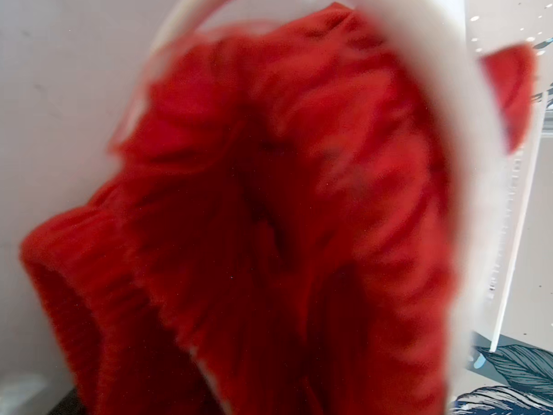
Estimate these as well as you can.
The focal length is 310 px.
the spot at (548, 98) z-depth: 69 cm
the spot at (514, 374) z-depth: 65 cm
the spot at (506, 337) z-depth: 67 cm
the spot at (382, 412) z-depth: 7 cm
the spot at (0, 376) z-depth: 7 cm
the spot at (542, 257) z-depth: 68 cm
